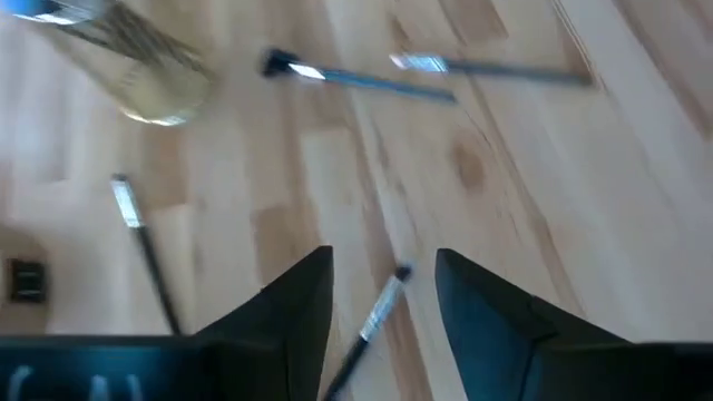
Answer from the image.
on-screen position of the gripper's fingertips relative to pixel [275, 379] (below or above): above
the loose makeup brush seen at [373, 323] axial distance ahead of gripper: 8.3 centimeters
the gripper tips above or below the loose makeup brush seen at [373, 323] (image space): above
